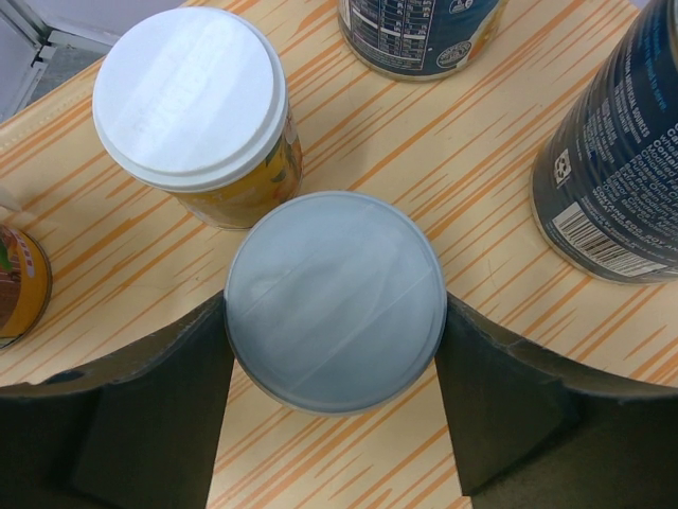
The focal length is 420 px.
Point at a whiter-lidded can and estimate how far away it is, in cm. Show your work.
Location: (192, 105)
Endpoints: (161, 188), (260, 32)
Apparent size = √((260 - 161)² + (188 - 32)²) = 185 px
Physical size ≈ 6.4 cm
Depth = focal length × physical size / apparent size = 420 × 6.4 / 185 = 14.5 cm
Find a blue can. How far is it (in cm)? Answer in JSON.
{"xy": [606, 170], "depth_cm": 12.7}
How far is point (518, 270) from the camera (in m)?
0.189
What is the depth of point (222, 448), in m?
0.181
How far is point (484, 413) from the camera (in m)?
0.096
